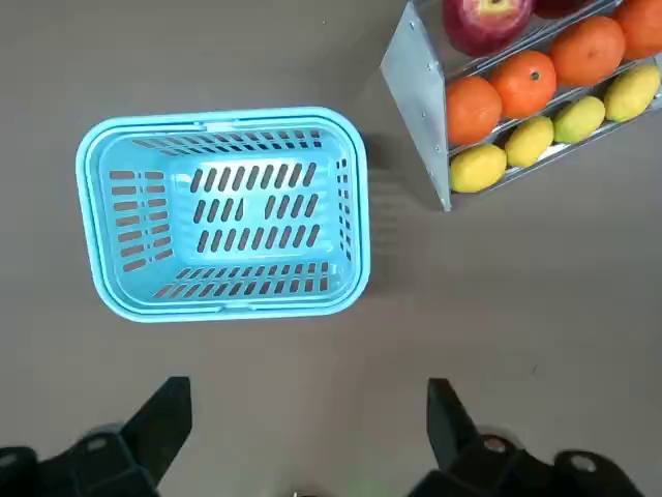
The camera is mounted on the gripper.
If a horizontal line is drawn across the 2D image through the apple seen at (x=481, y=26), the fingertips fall below it.
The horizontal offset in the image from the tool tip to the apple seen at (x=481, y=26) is 5.3 inches right.
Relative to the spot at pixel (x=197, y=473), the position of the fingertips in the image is higher.
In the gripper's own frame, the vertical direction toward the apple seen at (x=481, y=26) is up.
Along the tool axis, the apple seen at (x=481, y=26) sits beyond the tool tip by 8.7 inches.
